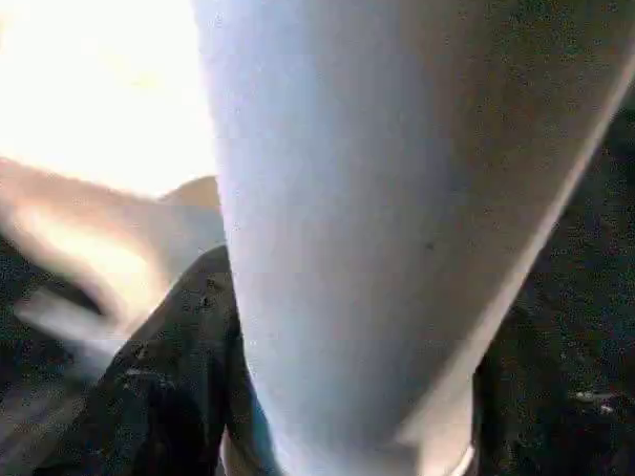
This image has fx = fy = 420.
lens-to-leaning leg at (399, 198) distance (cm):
4.4
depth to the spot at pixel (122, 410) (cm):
5.7
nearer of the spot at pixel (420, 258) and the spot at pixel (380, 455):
spot at pixel (420, 258)
